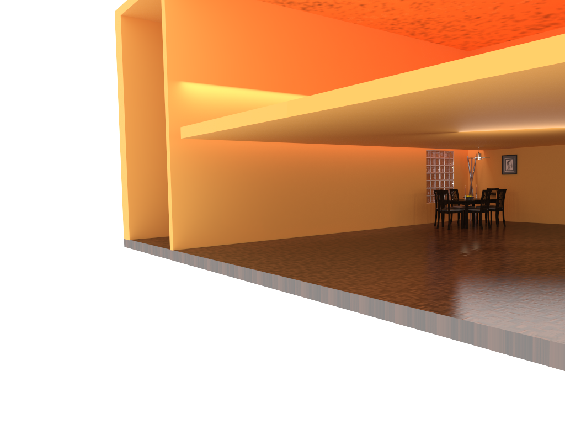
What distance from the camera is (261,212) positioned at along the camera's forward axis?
8695 millimetres

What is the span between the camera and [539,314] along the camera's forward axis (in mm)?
3669

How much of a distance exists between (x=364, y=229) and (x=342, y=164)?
1494 mm

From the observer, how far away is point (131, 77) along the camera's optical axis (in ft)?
30.4

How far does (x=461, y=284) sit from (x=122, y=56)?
7383 mm

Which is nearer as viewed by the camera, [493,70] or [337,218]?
[493,70]

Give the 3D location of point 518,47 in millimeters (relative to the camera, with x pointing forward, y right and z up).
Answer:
(3146, 1520, 1055)

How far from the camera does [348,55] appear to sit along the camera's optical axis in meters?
9.79

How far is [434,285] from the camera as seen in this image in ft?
15.6

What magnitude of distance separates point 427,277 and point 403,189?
237 inches

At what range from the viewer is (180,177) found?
7753mm

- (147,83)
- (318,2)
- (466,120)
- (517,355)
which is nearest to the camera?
(517,355)

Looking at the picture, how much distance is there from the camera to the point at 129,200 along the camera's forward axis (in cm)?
932

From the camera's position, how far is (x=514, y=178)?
37.4 ft

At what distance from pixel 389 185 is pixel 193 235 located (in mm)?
4750

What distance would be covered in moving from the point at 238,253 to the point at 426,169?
5.97m

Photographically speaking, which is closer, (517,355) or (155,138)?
(517,355)

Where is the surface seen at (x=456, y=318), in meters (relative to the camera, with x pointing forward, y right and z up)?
(3.63, 1.29, -0.79)

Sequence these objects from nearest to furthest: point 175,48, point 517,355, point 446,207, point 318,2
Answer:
point 517,355 < point 175,48 < point 318,2 < point 446,207

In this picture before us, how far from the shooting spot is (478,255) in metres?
6.52

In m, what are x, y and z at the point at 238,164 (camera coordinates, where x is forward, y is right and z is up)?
(8.37, -0.76, 0.82)

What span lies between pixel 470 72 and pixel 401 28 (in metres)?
7.51

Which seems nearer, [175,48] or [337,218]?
[175,48]
